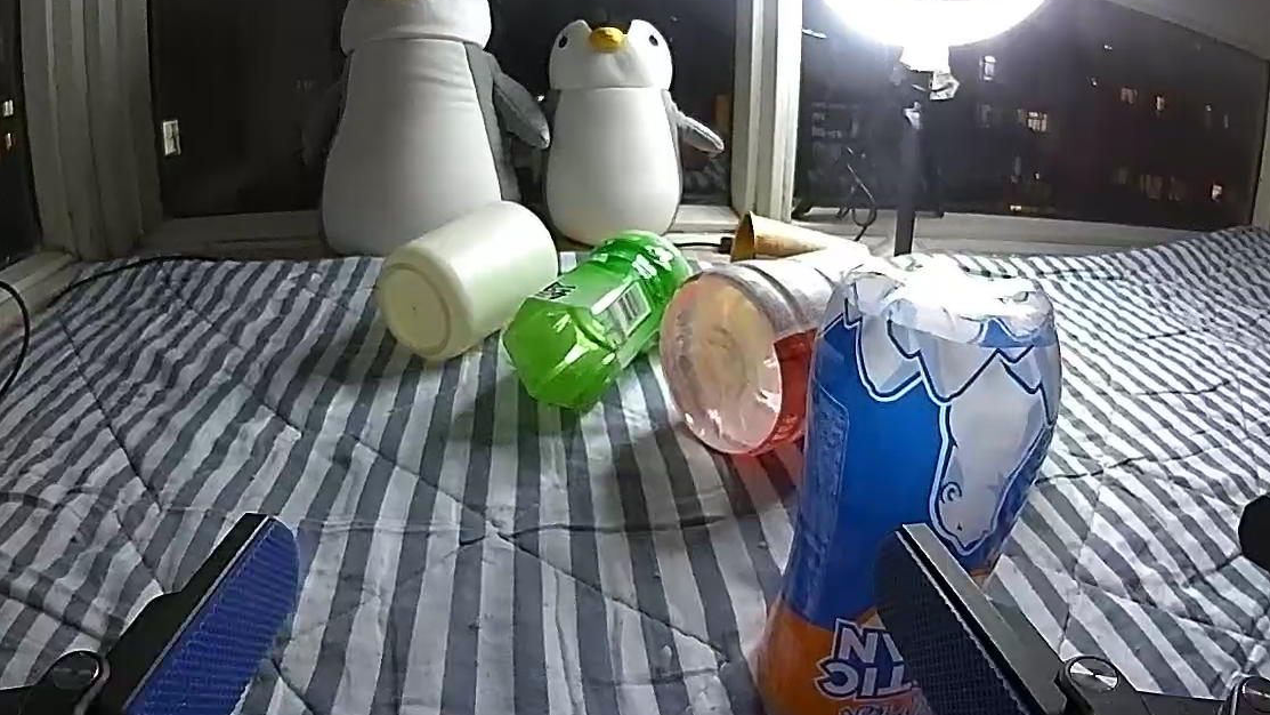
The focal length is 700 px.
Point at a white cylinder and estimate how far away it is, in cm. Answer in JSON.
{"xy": [453, 284], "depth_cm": 38.1}
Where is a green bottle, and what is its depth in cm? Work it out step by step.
Position in the image: (580, 331)
Opposite edges: (558, 278), (638, 354)
Apparent size = sqrt((638 - 558)^2 + (354 - 278)^2) = 110 px
Real size: about 5.6 cm
Depth = focal length * real size / apparent size = 700 * 5.6 / 110 = 35.6 cm
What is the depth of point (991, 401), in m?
0.130
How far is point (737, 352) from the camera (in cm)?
29.1
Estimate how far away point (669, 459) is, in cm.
31.1
